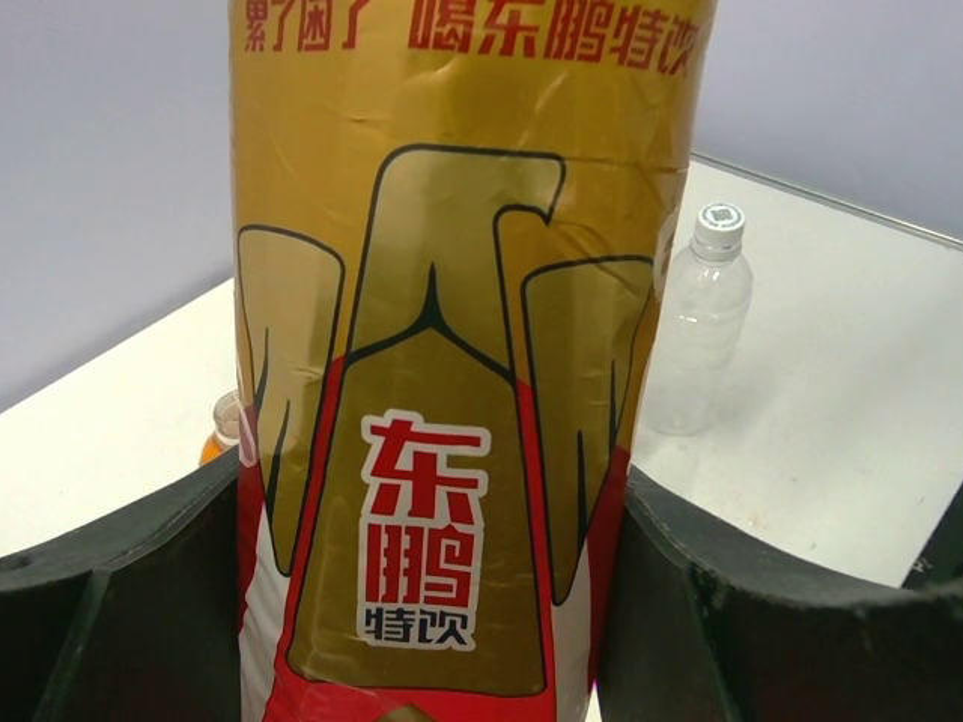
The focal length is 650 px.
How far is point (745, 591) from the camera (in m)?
0.061
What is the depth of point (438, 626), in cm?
9.0
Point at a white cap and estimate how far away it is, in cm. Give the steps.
Position in the image: (719, 221)
Edges: (714, 259), (723, 203)
Apparent span = sqrt((723 - 714)**2 + (259 - 203)**2) = 57 px
Physical span ~ 3.6 cm
Distance = focal length * physical span / apparent span = 650 * 3.6 / 57 = 41.1 cm
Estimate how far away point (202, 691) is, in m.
0.095
